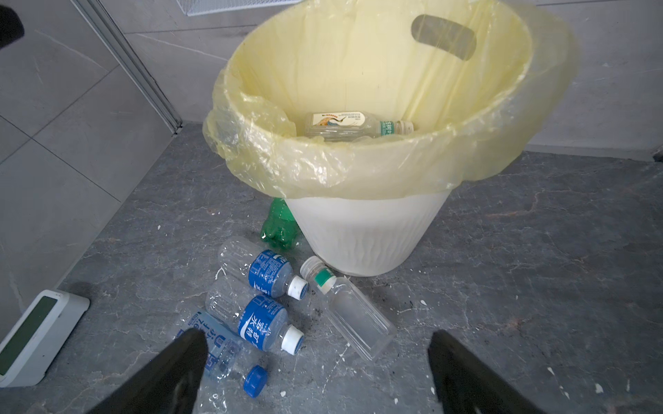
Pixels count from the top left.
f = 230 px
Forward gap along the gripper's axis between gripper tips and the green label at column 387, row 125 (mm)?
300 millimeters
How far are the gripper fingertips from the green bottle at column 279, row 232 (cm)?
32.5 centimeters
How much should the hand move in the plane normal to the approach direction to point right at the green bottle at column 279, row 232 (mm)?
left 62 millimeters, down 135 millimeters
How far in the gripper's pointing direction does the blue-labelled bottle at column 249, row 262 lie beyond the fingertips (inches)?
9.5 inches
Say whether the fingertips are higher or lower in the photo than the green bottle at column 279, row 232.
lower
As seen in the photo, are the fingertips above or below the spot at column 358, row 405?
above
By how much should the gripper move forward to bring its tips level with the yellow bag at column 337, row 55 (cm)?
30.9 centimeters
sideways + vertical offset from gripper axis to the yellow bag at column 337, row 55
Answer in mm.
right 32 millimeters, up 119 millimeters
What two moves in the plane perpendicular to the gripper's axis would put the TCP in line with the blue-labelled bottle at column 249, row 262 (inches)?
left 4.2 inches, down 6.3 inches
